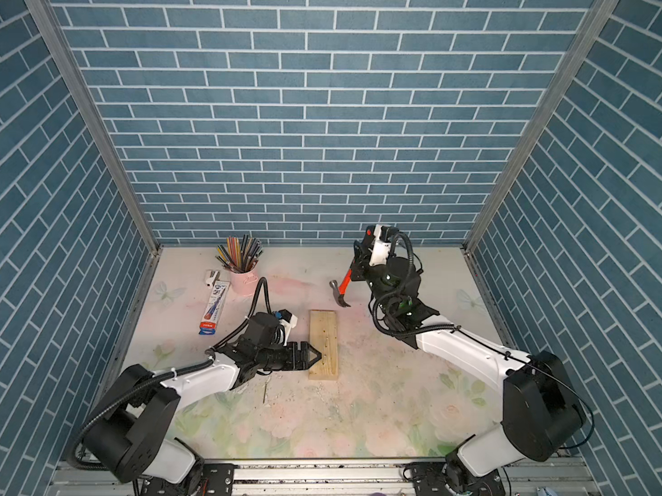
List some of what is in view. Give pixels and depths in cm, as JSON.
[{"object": "bundle of coloured pencils", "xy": [236, 255], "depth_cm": 104.4}, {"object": "white blue pencil box", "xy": [209, 321], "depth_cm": 101.2}]
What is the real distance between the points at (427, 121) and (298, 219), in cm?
49.4
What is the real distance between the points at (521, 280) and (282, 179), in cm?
79.1
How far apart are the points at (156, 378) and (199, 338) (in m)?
0.53
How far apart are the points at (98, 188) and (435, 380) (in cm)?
108.8
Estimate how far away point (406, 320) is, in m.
0.65
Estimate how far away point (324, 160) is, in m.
1.00
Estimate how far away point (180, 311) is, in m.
1.06
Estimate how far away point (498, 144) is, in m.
0.97
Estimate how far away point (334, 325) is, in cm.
98.1
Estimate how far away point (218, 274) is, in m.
1.13
